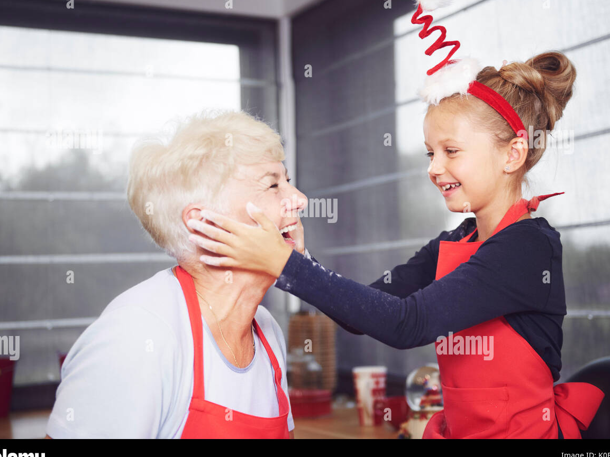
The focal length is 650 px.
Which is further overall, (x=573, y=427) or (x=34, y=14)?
(x=34, y=14)

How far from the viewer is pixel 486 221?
4.81ft

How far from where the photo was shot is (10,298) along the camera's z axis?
11.5ft

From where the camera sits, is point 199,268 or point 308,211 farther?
point 308,211

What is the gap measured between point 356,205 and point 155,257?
121 cm

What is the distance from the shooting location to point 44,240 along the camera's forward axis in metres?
3.58

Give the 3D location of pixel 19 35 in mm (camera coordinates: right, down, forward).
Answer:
(-1549, -1049, 3564)

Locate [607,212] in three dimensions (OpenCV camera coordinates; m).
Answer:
(1.02, -0.06, 2.21)

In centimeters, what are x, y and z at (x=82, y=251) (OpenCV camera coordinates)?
(-124, 13, 365)

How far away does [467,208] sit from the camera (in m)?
1.44

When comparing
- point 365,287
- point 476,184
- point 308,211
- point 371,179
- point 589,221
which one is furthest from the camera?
point 308,211

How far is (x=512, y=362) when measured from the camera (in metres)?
1.33

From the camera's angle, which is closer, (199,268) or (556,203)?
(199,268)

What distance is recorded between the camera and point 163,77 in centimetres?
385

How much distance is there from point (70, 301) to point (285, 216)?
2684mm

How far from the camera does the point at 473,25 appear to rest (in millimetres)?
2805

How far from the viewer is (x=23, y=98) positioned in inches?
140

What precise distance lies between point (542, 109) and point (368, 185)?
6.77 feet

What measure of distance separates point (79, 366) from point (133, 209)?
37cm

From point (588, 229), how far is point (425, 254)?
0.90 meters

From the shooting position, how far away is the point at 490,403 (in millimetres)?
1327

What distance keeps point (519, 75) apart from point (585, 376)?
88cm

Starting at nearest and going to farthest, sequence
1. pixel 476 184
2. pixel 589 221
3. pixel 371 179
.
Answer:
1. pixel 476 184
2. pixel 589 221
3. pixel 371 179
